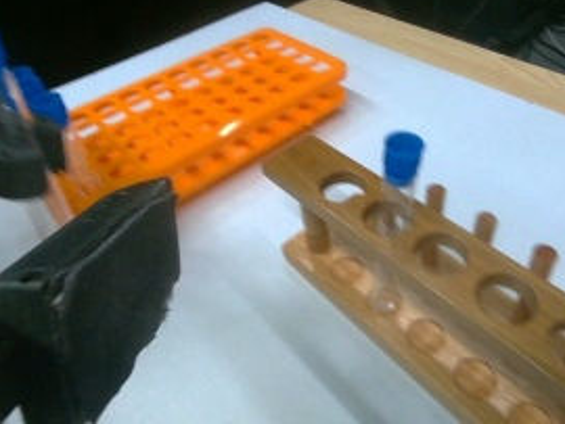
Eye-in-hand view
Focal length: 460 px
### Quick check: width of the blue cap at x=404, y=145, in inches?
0.5

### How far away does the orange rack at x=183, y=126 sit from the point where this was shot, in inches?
13.3

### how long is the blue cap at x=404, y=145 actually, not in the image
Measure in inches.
0.9

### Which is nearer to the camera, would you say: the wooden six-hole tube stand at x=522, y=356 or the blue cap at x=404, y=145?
wooden six-hole tube stand

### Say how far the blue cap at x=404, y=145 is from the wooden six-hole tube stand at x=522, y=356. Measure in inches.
3.4

